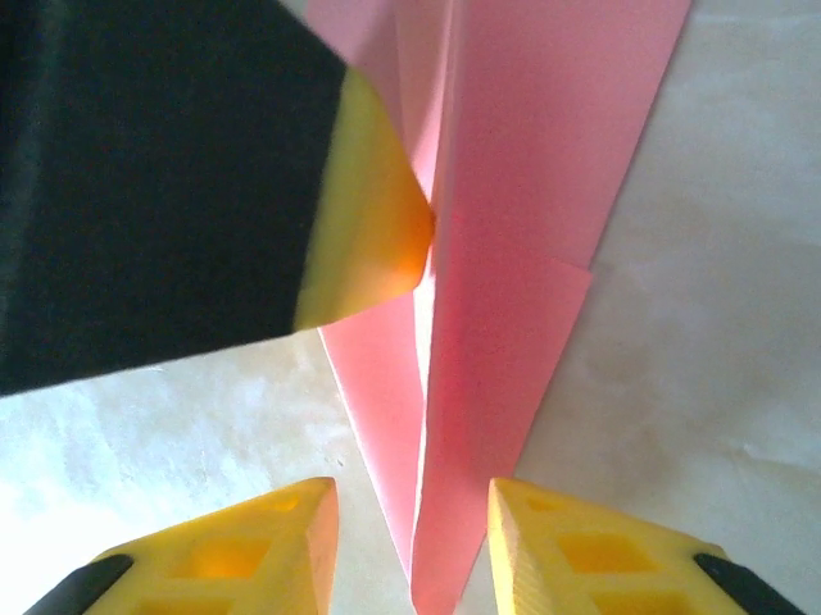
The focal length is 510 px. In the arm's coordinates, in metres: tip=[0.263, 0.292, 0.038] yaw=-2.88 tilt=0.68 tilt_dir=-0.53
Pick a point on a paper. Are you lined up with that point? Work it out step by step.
Paper: at (552, 83)
Going straight down, the gripper lands at: (465, 469)
Error right in the picture ≈ 0.020 m
Error up in the picture ≈ 0.084 m
Picture right, in the arm's axes = (cos(yaw), sin(yaw)) = (cos(-2.88), sin(-2.88)) = (-0.966, -0.259)
Picture up, in the arm's axes = (-sin(yaw), cos(yaw)) = (0.259, -0.966)
Move = error right * picture right + error up * picture up = 0.020 * (-0.966, -0.259) + 0.084 * (0.259, -0.966) = (0.002, -0.086) m
Target = tip + move = (0.263, 0.292) + (0.002, -0.086) = (0.265, 0.206) m
Distance to move = sqrt(0.002^2 + (-0.086)^2) = 0.086 m
Lined up (within 0.02 m)? 0.086 >= 0.02, so no
